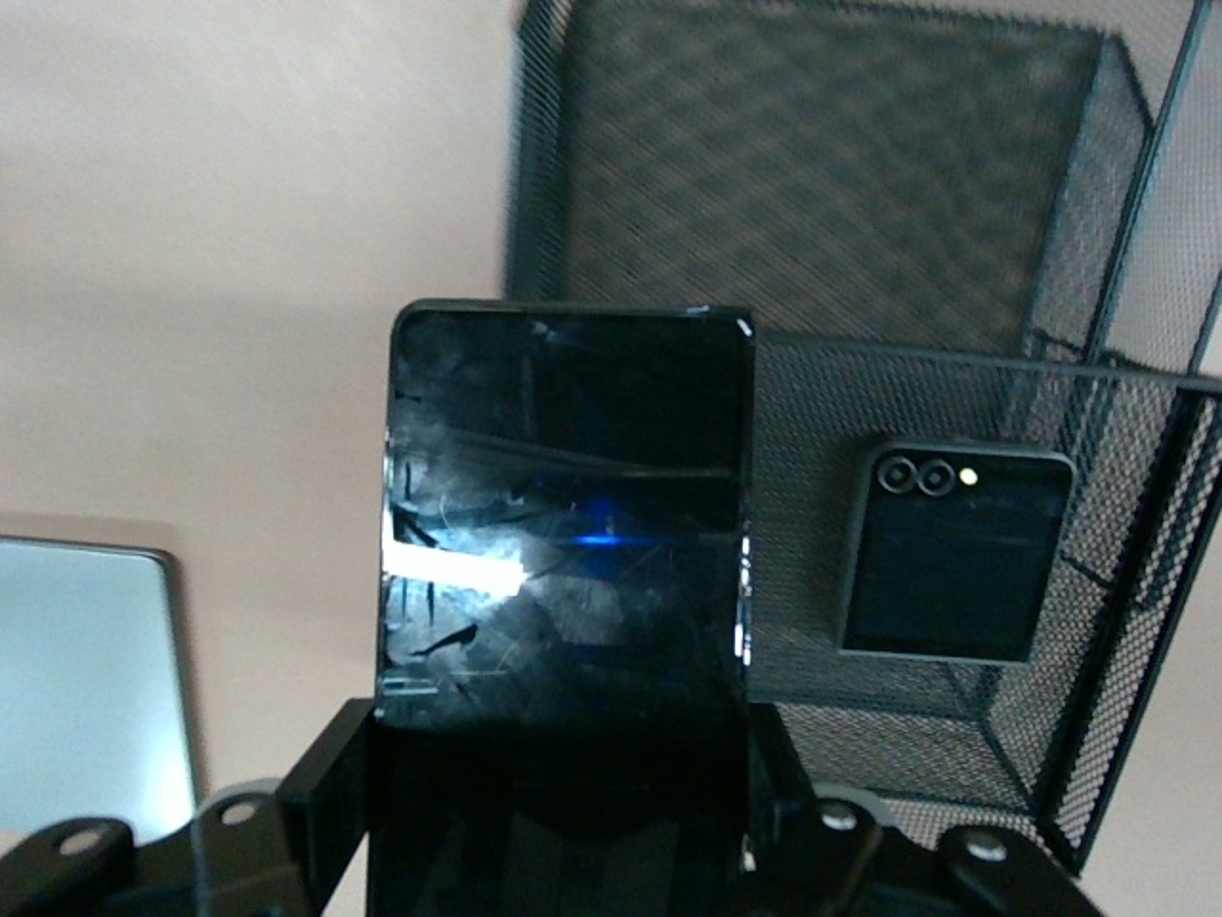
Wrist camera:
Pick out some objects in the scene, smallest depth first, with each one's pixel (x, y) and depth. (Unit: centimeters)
1. black smartphone: [566, 528]; 14.2 cm
2. black smartphone: [953, 547]; 25.9 cm
3. black mesh basket: [1039, 747]; 31.4 cm
4. black mesh basket: [995, 176]; 35.3 cm
5. silver laptop: [94, 721]; 46.4 cm

